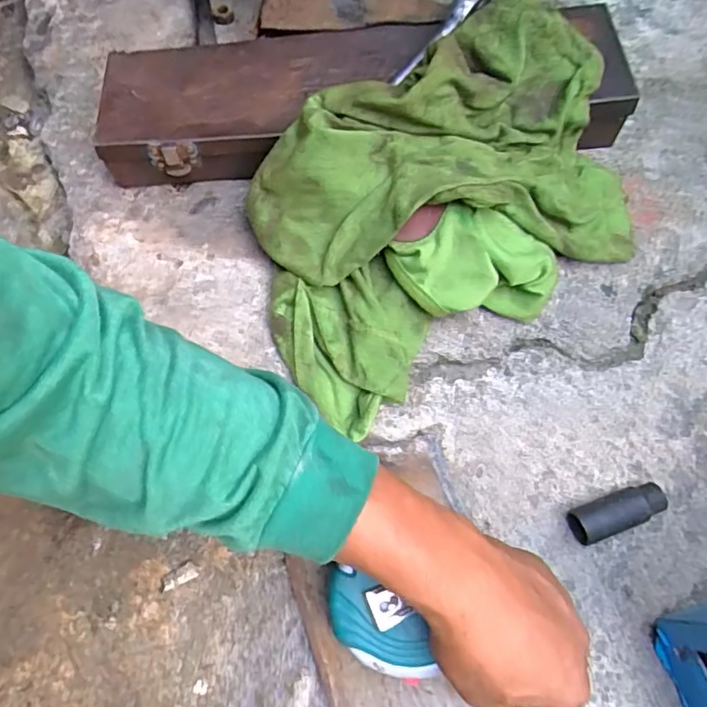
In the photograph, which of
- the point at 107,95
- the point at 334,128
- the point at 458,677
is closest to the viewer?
the point at 458,677

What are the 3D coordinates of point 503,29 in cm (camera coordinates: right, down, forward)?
(11.5, -25.0, 42.4)

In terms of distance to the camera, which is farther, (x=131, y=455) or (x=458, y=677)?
(x=458, y=677)

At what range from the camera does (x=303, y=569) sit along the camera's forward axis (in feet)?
1.285

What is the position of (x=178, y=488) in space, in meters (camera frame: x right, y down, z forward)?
(-0.084, 0.065, 0.265)

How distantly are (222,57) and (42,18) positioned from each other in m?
0.233

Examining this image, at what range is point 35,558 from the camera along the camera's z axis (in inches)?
15.83

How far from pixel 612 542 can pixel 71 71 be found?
0.617m

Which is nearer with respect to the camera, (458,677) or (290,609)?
(458,677)

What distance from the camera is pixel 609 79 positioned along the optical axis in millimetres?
416

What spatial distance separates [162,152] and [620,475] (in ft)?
1.391

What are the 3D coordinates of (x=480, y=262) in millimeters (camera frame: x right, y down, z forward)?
(86, -62, 376)

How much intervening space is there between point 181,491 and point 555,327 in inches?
11.81

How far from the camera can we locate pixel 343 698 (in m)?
0.364

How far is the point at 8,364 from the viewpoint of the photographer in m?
0.223

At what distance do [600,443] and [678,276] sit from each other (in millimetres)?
160

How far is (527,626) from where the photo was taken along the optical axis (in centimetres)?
28.4

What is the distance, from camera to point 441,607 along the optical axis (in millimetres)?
275

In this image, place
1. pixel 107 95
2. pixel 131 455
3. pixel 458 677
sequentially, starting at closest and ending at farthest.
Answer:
pixel 131 455, pixel 458 677, pixel 107 95

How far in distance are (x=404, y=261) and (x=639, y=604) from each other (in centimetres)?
28.7

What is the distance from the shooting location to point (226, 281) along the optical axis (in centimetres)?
43.4

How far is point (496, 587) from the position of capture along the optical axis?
28.3 centimetres
